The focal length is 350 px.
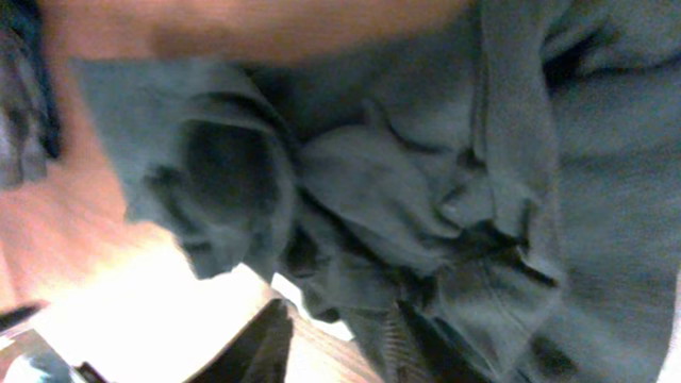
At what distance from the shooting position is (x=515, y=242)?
0.467 ft

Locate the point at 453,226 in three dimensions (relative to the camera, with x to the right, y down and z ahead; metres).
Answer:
(0.055, 0.017, 0.163)

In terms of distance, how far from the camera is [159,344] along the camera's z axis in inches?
17.19

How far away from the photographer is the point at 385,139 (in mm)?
160

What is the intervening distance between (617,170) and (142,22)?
357 mm

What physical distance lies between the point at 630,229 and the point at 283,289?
205 mm

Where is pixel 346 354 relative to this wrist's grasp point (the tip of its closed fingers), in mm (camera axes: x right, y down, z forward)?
(7, 88, 164)

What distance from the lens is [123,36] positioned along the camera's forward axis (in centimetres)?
32.3

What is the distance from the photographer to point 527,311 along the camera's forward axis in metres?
0.14

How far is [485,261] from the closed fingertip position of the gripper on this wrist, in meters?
0.08

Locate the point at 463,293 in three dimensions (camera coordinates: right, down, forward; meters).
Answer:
(0.055, 0.045, 0.151)

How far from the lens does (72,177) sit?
46.7 centimetres

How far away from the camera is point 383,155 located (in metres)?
0.16

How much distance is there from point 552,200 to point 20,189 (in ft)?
2.62

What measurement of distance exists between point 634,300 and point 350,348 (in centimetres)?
17.5

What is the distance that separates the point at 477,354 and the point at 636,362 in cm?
6.7

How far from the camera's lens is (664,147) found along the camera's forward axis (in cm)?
11.8

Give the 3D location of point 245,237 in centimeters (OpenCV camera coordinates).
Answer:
(-6.2, 3.2, 23.3)

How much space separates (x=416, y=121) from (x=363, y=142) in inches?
1.07

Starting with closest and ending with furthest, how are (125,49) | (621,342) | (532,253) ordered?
(532,253) → (621,342) → (125,49)

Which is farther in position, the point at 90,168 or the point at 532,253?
the point at 90,168

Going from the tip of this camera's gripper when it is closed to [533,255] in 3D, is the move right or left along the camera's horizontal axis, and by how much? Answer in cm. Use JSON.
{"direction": "right", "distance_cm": 7.1}

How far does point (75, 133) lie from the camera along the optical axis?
0.43 meters

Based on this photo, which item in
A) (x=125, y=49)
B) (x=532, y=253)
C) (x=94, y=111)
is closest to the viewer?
(x=532, y=253)

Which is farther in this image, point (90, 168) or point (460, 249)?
point (90, 168)

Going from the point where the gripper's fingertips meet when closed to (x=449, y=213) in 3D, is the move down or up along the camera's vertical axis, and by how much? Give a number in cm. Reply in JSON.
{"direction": "up", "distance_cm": 2.4}
